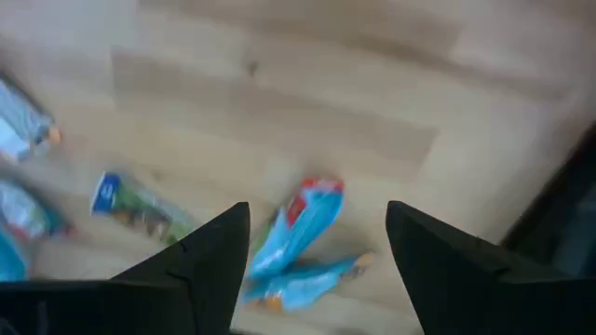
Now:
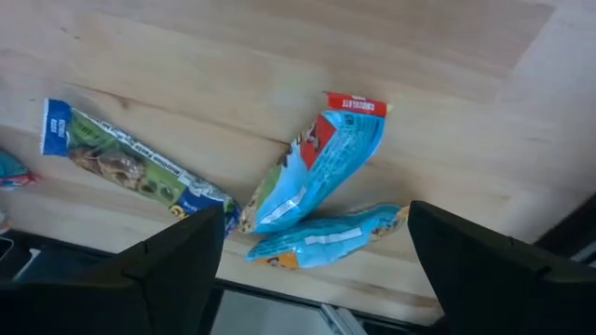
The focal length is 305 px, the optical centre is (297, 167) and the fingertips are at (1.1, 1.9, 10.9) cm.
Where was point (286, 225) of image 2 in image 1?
[273, 272]
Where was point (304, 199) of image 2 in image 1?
[286, 252]
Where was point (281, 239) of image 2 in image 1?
[269, 283]
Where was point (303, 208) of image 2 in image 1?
[286, 259]
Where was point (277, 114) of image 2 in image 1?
[270, 187]
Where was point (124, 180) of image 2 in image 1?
[152, 232]
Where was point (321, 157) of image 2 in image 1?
[298, 221]
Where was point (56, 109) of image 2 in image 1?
[108, 179]
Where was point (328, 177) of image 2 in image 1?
[303, 235]
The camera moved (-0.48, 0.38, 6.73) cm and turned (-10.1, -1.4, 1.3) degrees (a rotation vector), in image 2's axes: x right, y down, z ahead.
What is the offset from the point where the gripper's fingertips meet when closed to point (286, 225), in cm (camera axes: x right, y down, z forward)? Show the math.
In image 1: (273, 272)
Lens distortion: small, but the point shifts too little to triangulate reliably
Depth by eye ≈ 18.4 cm
Right of the camera = (x - centre x) × depth / focal length = (286 - 297) × 18.4 / 305 = -0.7 cm
Down from the camera = (y - centre y) × depth / focal length = (225 - 167) × 18.4 / 305 = 3.5 cm
From the fingertips = (right, down, depth) - fingertips = (-0.7, 3.5, 18.4) - (1.1, 1.9, 10.9) = (-1.8, 1.6, 7.5) cm
Between the fingers? no
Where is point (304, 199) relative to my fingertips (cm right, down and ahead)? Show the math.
In image 1: (286, 252)
Lens distortion: small
Without the rotation = (286, 252) rotated by (10.1, 1.4, -1.3) degrees = (295, 196)
Shift in x = 295 - 304 = -9 px, too small to triangulate
Depth by eye ≈ 16.4 cm
Right of the camera = (x - centre x) × depth / focal length = (304 - 297) × 16.4 / 305 = 0.4 cm
Down from the camera = (y - centre y) × depth / focal length = (199 - 167) × 16.4 / 305 = 1.7 cm
From the fingertips = (right, down, depth) - fingertips = (0.4, 1.7, 16.4) - (1.1, 1.9, 10.9) = (-0.7, -0.2, 5.5) cm
Between the fingers? no
